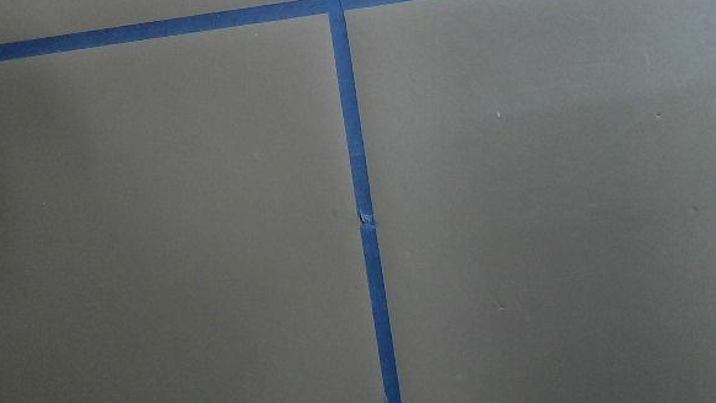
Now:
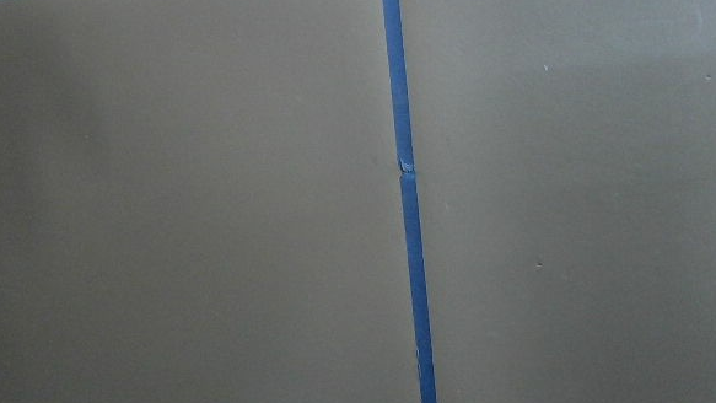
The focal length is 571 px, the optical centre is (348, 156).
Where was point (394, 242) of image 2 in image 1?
[358, 292]
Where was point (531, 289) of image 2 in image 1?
[495, 332]
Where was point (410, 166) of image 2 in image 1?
[370, 216]
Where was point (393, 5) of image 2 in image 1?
[345, 59]
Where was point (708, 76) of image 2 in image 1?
[658, 115]
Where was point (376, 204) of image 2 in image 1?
[338, 255]
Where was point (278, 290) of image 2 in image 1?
[244, 345]
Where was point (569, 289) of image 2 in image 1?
[533, 330]
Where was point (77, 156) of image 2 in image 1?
[37, 222]
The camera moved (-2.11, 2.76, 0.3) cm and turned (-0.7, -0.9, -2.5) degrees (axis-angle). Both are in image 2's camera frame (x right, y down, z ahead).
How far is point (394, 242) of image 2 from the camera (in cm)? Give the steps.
In image 1: (358, 292)
Lens distortion: small
Corrected for the turn = (358, 292) rotated by (0.7, 0.9, 2.5) degrees = (361, 285)
Parallax in y = 285 − 242 = 43 px
Pixels from centre = 285 − 156 = 129 px
Depth = (focal length × move down − pixels from centre × move ahead) ÷ parallax = (571 × 2.76 − 129 × 0.3) ÷ 43 = (1575.96 − 38.7) ÷ 43 = 1537.26 ÷ 43 = 35.8 cm
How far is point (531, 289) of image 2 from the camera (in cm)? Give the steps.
In image 1: (495, 332)
Lens distortion: small
Corrected for the turn = (495, 332) rotated by (0.7, 0.9, 2.5) degrees = (496, 332)
Parallax in y = 332 − 289 = 43 px
Pixels from centre = 332 − 156 = 176 px
Depth = (focal length × move down − pixels from centre × move ahead) ÷ parallax = (571 × 2.76 − 176 × 0.3) ÷ 43 = (1575.96 − 52.8) ÷ 43 = 1523.16 ÷ 43 = 35.4 cm
